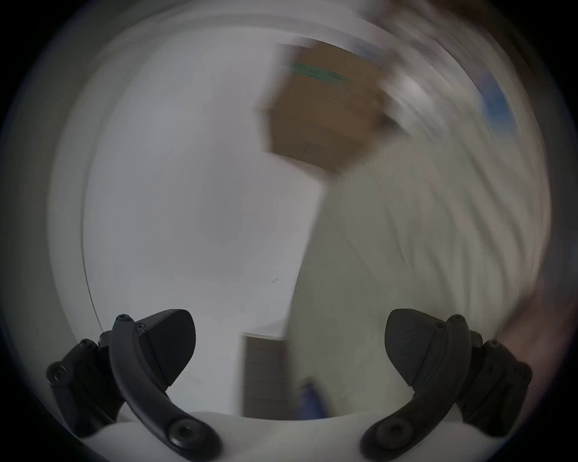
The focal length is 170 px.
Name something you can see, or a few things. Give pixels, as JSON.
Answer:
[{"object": "shirt", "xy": [309, 399]}]

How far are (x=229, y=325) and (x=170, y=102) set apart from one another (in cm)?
211.5

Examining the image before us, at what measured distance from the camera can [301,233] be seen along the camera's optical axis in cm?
125.6

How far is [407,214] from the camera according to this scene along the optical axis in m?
0.332

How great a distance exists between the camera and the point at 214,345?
136.0cm

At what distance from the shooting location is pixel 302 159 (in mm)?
1106

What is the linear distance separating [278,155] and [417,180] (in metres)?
0.975

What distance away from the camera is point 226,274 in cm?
126.3

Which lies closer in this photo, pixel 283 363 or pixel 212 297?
pixel 283 363

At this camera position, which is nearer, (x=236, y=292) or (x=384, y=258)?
(x=384, y=258)

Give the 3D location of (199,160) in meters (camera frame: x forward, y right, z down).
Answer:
(1.120, -0.681, -0.539)

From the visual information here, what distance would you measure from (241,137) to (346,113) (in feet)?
2.733

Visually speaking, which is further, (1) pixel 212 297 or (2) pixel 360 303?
(1) pixel 212 297

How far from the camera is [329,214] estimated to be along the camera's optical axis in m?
0.961

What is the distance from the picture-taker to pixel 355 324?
0.458 m

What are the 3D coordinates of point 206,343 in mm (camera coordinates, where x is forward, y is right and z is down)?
(1352, -831, 1123)

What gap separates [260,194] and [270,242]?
358mm

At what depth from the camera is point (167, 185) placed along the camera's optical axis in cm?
112.5
